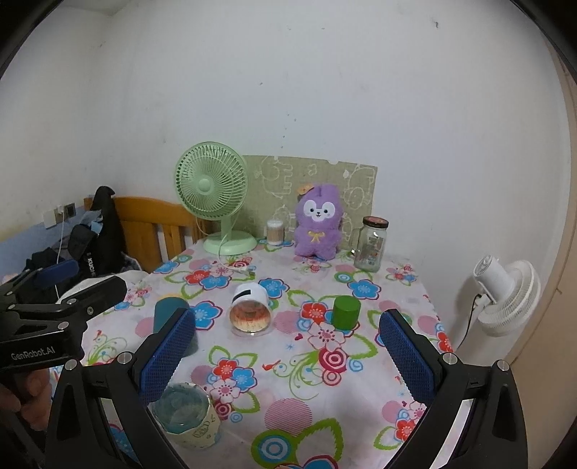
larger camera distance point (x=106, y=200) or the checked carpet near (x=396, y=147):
not in view
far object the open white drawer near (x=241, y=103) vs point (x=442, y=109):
not in view
